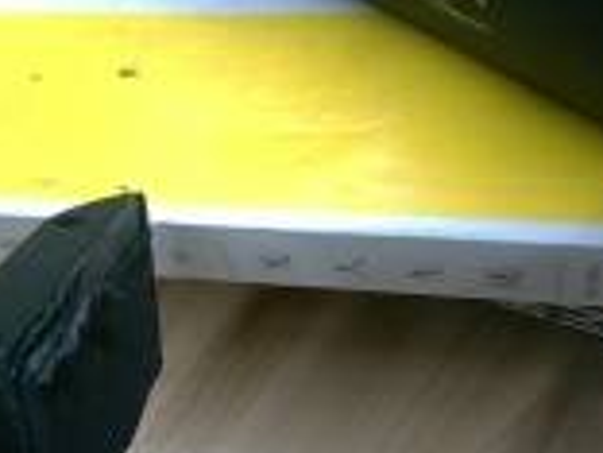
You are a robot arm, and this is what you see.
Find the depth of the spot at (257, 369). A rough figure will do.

It's roughly 7 in from the lens.

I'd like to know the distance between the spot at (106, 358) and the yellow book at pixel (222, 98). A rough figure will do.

About 2 in apart.

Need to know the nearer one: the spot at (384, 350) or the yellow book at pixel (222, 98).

The yellow book at pixel (222, 98) is in front.

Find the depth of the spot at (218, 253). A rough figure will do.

5 in.

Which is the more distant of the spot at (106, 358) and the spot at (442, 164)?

The spot at (442, 164), it's more distant.

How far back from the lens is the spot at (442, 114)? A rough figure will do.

It's about 5 in away.

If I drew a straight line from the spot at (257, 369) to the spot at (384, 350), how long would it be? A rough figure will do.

About 1 in apart.

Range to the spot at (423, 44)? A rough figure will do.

Depth: 5 in.

